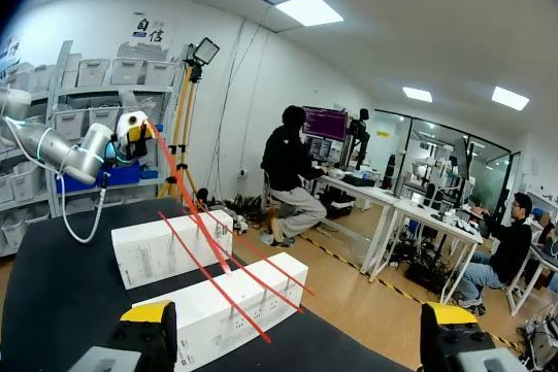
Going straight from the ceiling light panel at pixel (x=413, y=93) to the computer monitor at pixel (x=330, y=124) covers two hundred seventy-six centimetres.
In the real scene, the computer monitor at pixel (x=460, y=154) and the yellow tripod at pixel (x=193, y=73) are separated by two hundred forty-three centimetres, point to point.
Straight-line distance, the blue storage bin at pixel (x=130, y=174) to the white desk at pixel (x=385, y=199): two hundred twenty-one centimetres.
